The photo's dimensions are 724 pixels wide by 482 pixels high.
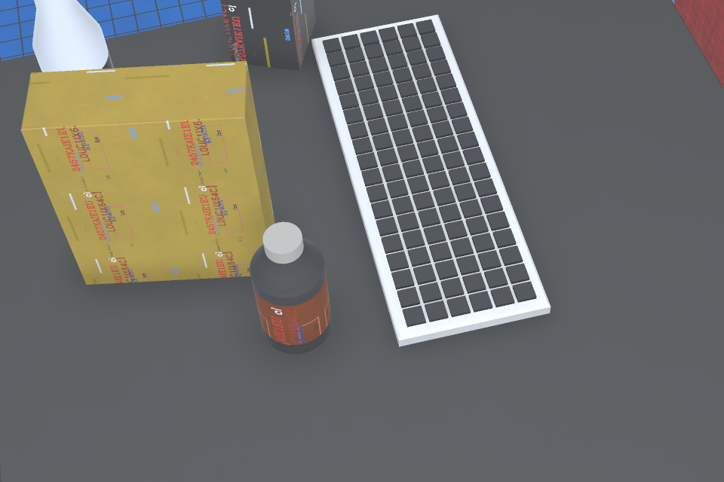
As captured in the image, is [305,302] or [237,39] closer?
[305,302]

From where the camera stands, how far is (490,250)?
101.9 centimetres

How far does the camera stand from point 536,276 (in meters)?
1.002

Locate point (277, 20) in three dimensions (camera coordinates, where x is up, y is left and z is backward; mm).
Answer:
(208, 80, -1119)

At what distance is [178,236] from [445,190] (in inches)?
9.50

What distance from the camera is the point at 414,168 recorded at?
107.1 cm

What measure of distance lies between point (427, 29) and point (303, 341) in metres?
0.372

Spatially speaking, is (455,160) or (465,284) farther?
(455,160)

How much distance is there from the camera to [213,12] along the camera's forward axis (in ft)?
6.965

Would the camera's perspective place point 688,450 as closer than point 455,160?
Yes

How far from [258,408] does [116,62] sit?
422 mm

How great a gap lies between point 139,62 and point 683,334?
1.930 feet

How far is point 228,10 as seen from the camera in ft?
3.678

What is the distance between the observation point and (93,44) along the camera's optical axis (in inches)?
39.51

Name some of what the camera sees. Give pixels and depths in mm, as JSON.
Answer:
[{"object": "bottle", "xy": [291, 290], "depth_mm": 912}]

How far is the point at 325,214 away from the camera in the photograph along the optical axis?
1.067m

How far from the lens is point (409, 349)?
98.2 cm

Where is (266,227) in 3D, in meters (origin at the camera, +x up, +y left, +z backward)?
(0.011, 0.079, -0.983)
